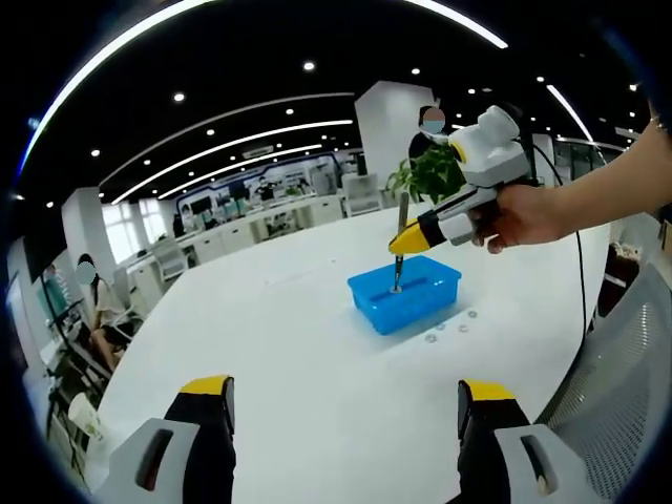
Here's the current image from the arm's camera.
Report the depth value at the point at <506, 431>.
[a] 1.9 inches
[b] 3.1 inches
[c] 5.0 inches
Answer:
[a] 1.9 inches
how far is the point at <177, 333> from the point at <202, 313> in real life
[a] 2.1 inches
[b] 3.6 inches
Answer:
[b] 3.6 inches
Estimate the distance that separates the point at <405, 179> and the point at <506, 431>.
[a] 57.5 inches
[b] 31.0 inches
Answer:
[b] 31.0 inches
